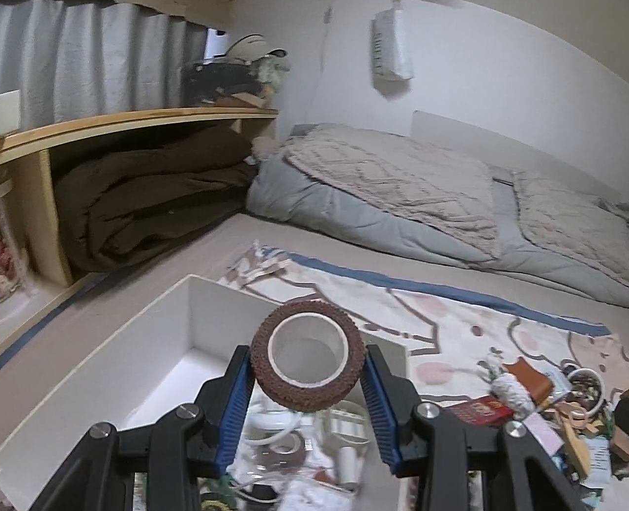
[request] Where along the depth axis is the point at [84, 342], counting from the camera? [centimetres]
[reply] 34.3 cm
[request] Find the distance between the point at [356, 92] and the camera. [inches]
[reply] 42.8 in
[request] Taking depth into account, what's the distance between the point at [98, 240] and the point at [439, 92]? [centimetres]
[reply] 120.8 cm
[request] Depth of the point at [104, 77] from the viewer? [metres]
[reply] 0.593 m
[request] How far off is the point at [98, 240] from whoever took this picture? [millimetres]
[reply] 373 mm
